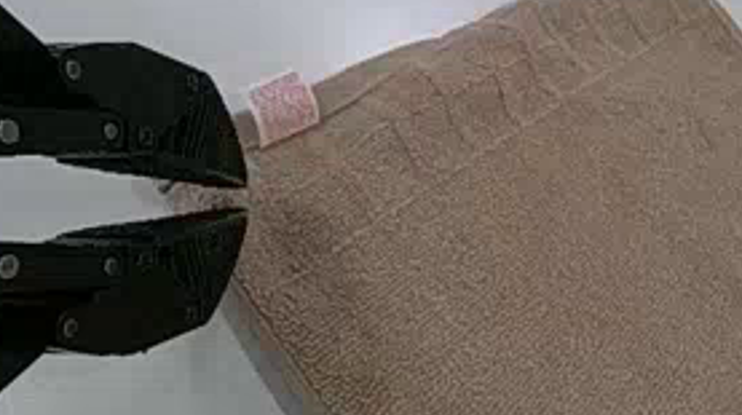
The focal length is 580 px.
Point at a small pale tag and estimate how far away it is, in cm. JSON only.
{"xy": [282, 100], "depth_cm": 24.9}
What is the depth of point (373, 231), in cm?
22.8
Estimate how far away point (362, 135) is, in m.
0.248
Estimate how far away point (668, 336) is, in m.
0.236
